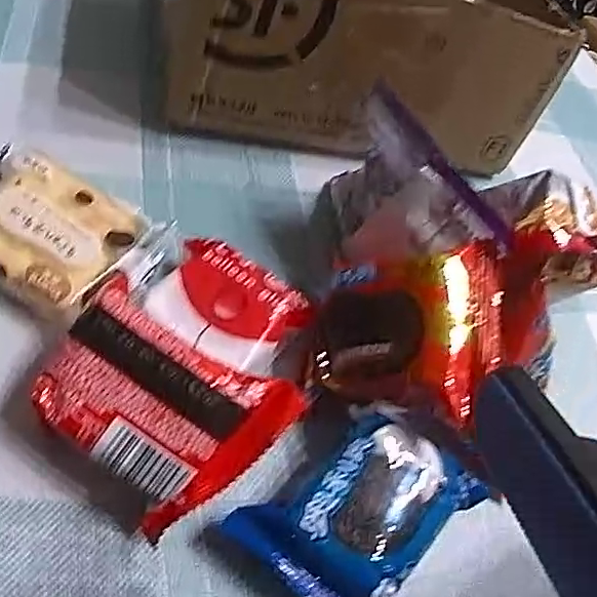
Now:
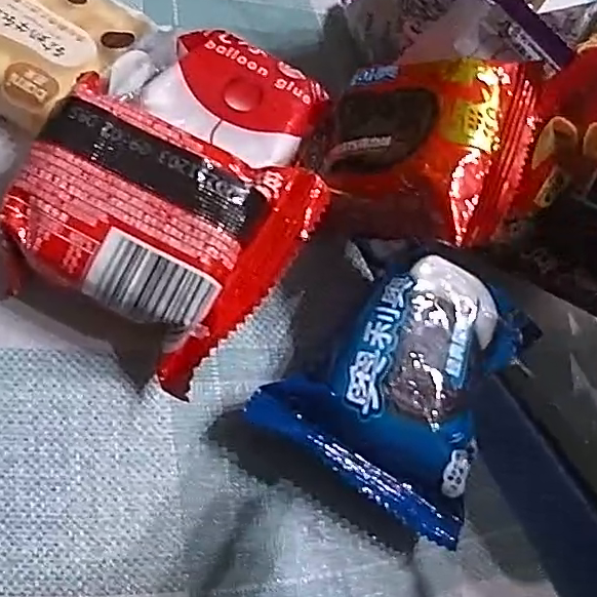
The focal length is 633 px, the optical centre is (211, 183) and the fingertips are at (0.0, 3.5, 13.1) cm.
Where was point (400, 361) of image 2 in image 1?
[350, 503]
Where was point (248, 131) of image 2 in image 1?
[231, 337]
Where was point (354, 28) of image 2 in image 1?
[336, 204]
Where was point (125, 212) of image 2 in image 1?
[128, 407]
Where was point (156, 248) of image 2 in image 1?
[148, 438]
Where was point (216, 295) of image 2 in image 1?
[192, 478]
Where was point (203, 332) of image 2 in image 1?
[181, 500]
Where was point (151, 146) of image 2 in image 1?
[154, 356]
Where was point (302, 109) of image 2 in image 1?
[280, 316]
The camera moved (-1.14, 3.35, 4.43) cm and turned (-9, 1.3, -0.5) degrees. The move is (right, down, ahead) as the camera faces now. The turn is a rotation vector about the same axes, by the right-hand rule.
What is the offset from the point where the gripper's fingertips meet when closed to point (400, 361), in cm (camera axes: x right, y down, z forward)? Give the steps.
Match in image 1: (350, 503)
Lens distortion: noticeable, but triangulation still works here
With the camera's turn undone = (350, 503) rotated by (9, -1.3, 0.5) degrees = (325, 386)
Shift in x = 325 - 400 = -75 px
Pixels from centre = 325 - 211 = 114 px
Depth = (focal length * move right - pixels from centre * move ahead) / shift = (633 * (-1.14) - 114 * 4.43) / (-75) = (-721.62 - 505.02) / (-75) = -1226.64 / (-75) = 16.4 cm
Right of the camera: about 5.2 cm
Down from the camera: about 4.9 cm
Offset = (right, down, depth) - fingertips = (5.2, 4.9, 16.4) - (0.0, 3.5, 13.1) = (5.2, 1.4, 3.3) cm
Between the fingers? no
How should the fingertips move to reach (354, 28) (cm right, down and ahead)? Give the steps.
Match in image 1: (336, 204)
Lens distortion: too large to triangulate
Depth by eye: about 28.3 cm
Right of the camera: about 6.6 cm
Down from the camera: about -7.2 cm
Offset = (right, down, depth) - fingertips = (6.6, -7.2, 28.3) - (0.0, 3.5, 13.1) = (6.6, -10.7, 15.2) cm
Between the fingers? no
